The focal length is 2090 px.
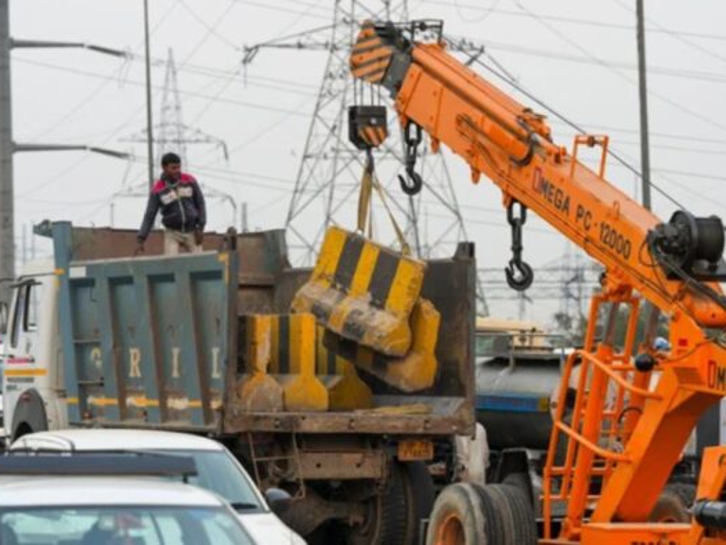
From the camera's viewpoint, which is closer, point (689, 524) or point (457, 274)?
point (689, 524)

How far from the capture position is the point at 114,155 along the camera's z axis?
47.5 metres

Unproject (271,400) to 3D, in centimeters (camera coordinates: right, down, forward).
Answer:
(-76, 106, 1733)

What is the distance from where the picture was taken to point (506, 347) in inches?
888

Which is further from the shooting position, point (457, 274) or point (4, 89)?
point (4, 89)

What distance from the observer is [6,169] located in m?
38.4

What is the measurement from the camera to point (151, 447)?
13.8 meters

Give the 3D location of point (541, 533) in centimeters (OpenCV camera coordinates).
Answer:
(128, 188, 1501)

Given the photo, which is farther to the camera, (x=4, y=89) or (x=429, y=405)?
(x=4, y=89)

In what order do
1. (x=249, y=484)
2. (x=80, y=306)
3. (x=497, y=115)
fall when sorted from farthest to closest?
(x=80, y=306) → (x=497, y=115) → (x=249, y=484)

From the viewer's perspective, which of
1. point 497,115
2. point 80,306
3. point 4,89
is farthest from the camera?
point 4,89

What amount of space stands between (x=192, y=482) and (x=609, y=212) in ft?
12.0

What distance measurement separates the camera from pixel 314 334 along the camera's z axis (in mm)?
17845

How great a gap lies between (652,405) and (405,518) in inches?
168

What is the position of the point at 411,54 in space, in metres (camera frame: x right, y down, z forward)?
(0.41, -1.86, 17.78)

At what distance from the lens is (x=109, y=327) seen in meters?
18.5

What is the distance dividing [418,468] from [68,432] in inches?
181

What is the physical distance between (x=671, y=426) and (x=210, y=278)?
4570 millimetres

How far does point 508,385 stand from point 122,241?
414 cm

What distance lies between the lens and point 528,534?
14.5 meters

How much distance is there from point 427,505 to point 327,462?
1.19 m

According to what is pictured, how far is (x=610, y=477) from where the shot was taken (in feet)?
47.6

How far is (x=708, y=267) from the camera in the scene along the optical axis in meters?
13.9
